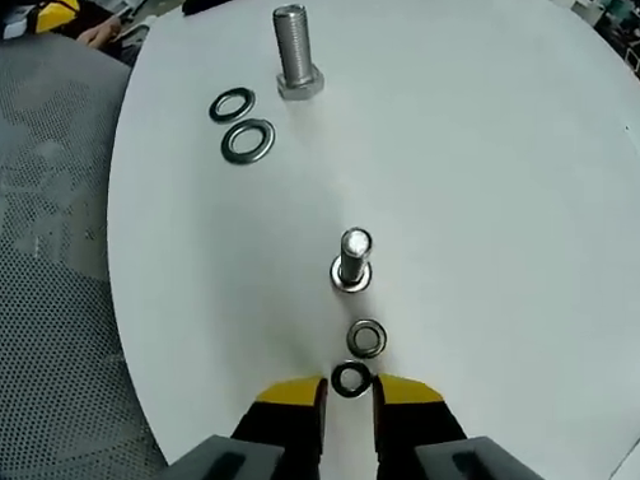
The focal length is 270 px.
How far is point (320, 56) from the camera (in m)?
0.176
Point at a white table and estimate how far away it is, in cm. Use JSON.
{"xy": [524, 172], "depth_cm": 15.1}
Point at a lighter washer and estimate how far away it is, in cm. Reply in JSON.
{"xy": [368, 336], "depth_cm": 13.1}
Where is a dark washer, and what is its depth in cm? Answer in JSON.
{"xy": [350, 380], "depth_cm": 12.7}
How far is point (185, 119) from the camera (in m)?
0.165
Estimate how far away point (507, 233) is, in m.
0.142
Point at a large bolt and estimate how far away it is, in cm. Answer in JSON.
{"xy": [293, 49], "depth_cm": 12.4}
